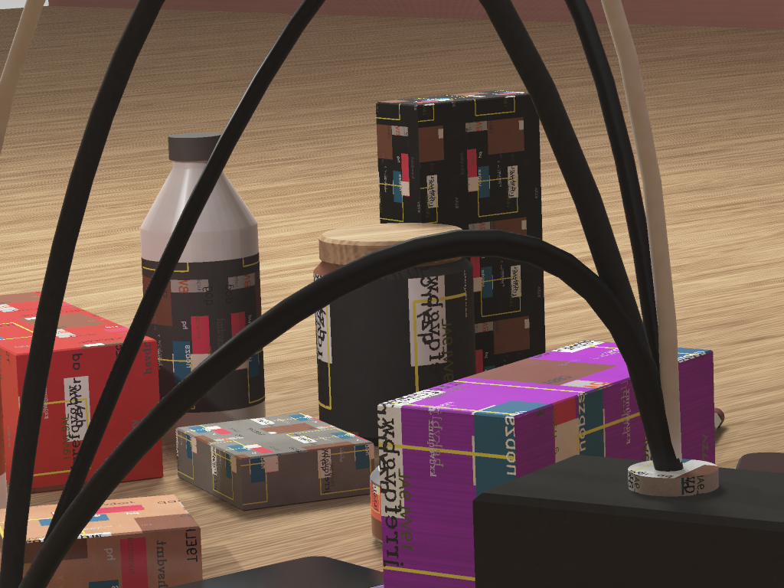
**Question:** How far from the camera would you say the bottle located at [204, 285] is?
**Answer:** Roughly 1.61 metres.

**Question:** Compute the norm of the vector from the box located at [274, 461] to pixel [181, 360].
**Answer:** Roughly 0.19 metres.

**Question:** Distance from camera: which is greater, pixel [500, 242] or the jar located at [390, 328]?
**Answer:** The jar located at [390, 328].

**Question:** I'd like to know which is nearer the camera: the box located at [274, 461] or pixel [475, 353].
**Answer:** The box located at [274, 461].

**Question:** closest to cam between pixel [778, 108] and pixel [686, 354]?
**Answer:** Pixel [686, 354].

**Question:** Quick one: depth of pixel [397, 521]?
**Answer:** Roughly 1.20 metres.

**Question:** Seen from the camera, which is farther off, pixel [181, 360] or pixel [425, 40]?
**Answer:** Pixel [425, 40].

